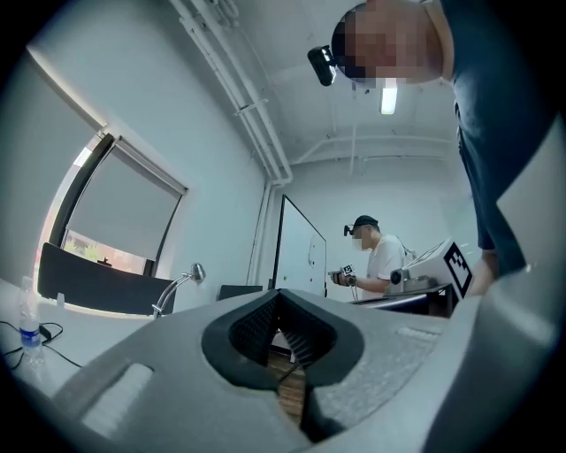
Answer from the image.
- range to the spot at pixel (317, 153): 2.3 m
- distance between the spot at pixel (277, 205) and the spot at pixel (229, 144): 1.3 m
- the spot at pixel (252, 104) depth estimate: 1.2 m
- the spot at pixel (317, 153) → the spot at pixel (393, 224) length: 1.8 m
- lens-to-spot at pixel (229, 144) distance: 1.4 m
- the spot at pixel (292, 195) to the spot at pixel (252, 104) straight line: 1.6 m
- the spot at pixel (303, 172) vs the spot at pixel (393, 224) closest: the spot at pixel (393, 224)
